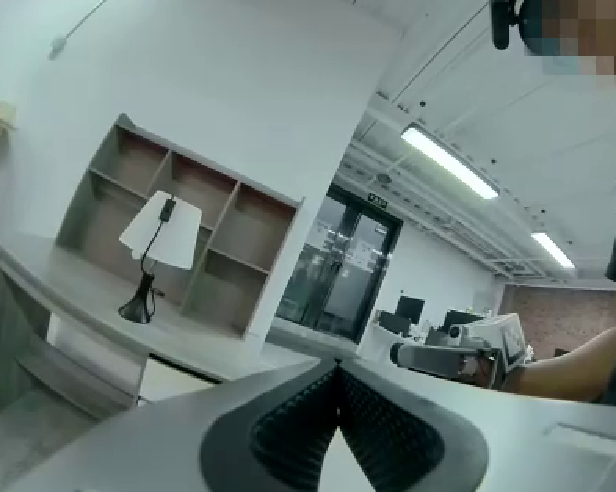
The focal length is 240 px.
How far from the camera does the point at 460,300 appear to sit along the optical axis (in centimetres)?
380.6

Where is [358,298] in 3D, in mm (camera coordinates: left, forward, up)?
(-761, 3521, -811)

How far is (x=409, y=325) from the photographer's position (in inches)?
109.34

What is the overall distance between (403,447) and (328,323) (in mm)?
3525

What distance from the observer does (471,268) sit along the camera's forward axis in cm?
389.2

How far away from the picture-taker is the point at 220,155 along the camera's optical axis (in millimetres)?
997

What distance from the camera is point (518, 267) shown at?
3.425m

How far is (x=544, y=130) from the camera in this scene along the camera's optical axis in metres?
1.266

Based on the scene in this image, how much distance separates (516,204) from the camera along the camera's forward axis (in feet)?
7.503

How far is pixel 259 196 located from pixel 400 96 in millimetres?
1759

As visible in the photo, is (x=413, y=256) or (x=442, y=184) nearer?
(x=442, y=184)

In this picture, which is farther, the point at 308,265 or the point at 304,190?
the point at 308,265

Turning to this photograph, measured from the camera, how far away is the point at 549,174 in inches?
62.68

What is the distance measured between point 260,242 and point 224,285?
0.777 feet

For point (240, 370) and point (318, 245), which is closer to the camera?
point (240, 370)

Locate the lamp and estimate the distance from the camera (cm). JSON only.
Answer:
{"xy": [159, 248], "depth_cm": 54.6}

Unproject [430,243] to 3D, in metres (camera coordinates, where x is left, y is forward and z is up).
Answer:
(-2.107, 3.755, 0.043)

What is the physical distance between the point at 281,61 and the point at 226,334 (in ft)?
4.369
